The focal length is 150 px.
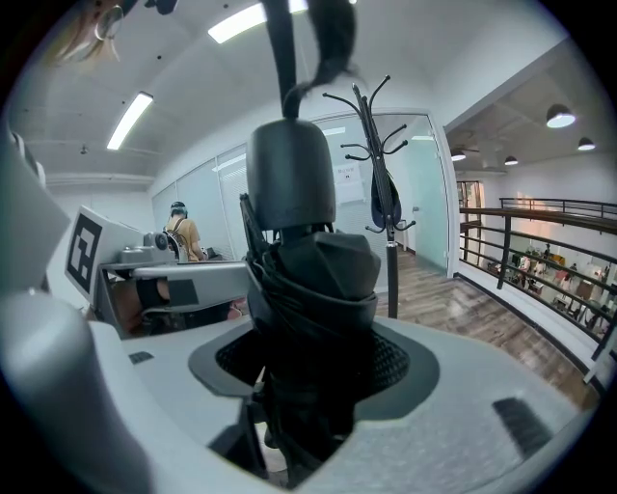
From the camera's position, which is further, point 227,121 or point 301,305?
point 227,121

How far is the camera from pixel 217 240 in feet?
6.757

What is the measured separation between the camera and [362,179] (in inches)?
64.10

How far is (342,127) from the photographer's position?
152.9cm

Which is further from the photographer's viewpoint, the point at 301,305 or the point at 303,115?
the point at 303,115

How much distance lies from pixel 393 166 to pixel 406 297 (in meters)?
2.650

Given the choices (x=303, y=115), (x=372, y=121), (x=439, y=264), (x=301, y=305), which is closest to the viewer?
(x=301, y=305)

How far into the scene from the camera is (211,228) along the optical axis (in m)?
2.038

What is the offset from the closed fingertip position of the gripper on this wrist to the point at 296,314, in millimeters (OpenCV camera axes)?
(0, -20, -44)

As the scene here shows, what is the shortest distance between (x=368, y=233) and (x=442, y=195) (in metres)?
1.245

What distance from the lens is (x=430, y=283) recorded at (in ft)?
5.590

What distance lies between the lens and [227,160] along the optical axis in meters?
1.810

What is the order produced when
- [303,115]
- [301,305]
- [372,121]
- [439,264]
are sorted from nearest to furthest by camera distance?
1. [301,305]
2. [372,121]
3. [303,115]
4. [439,264]

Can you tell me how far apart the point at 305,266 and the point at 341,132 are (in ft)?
6.771

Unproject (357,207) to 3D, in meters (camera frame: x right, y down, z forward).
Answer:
(0.547, -0.427, 1.711)

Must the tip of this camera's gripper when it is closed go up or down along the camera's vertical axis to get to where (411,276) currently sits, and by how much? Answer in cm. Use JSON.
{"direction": "down", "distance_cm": 48.2}

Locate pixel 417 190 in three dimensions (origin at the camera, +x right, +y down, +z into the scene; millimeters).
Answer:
(1850, -917, 2145)

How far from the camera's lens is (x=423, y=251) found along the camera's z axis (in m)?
2.311

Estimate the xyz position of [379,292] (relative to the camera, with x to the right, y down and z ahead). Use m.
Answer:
(0.918, 0.689, 1.837)

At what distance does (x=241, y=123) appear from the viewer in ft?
5.447

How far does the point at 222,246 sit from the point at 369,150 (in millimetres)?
2302

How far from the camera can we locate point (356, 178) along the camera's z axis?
163.6 centimetres

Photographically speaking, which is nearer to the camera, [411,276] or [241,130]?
[241,130]

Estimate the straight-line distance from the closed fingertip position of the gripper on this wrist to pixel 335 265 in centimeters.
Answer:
6.4

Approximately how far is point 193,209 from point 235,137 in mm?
1377

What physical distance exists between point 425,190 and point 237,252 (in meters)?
3.124

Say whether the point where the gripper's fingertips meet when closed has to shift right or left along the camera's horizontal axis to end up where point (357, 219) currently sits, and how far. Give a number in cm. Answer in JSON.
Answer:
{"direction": "right", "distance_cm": 55.9}
